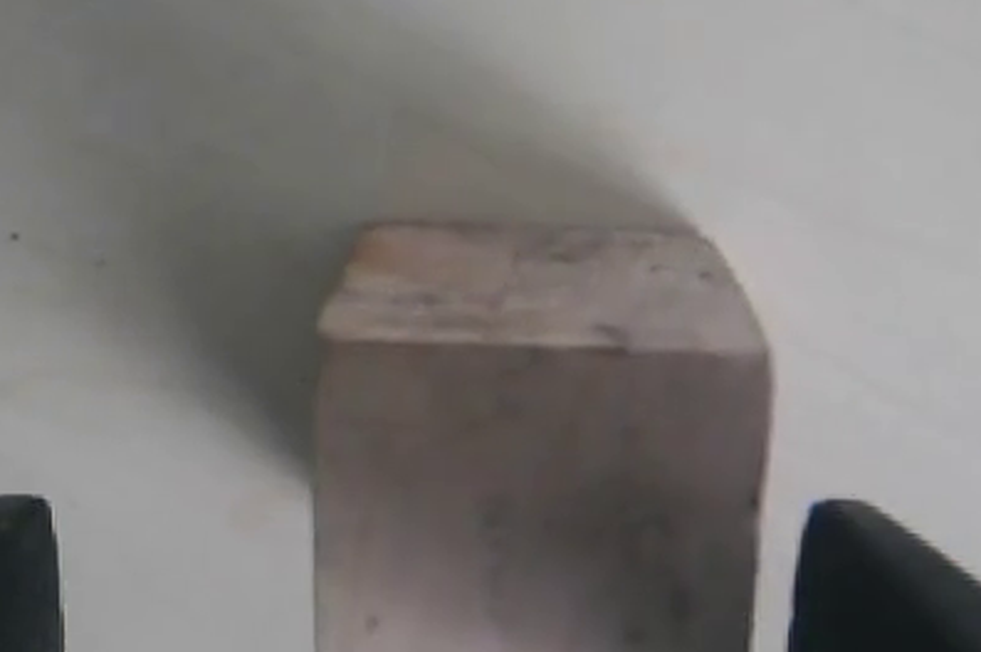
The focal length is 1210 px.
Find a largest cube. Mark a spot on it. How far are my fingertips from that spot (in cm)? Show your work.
Where the fingertips would meet: pixel (418, 572), depth ≈ 12.0 cm
Largest cube: pixel (544, 396), depth ≈ 10.2 cm
Ahead = object depth - fingertip depth = 10.2 - 12.0 = -1.8 cm
Right of the fingertips ≈ 1.1 cm
Down from the fingertips ≈ -1.9 cm
Total distance = √(ahead² + right² + down²) = √((-1.8)² + 1.1² + (-1.9)²) = 2.8 cm
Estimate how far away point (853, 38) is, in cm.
13.1
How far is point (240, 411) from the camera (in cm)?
14.9
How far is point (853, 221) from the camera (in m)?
0.136
